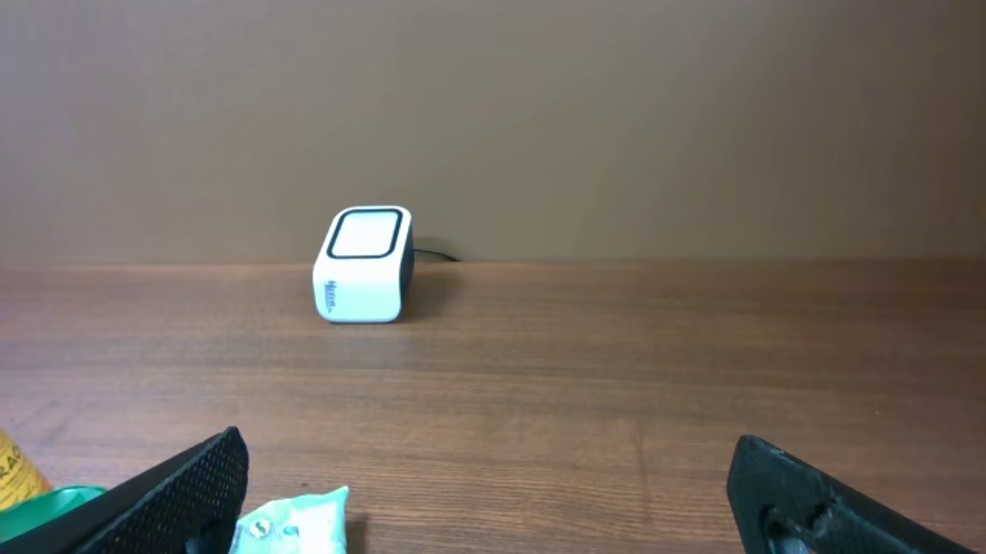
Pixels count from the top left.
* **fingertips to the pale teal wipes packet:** 22.5 cm
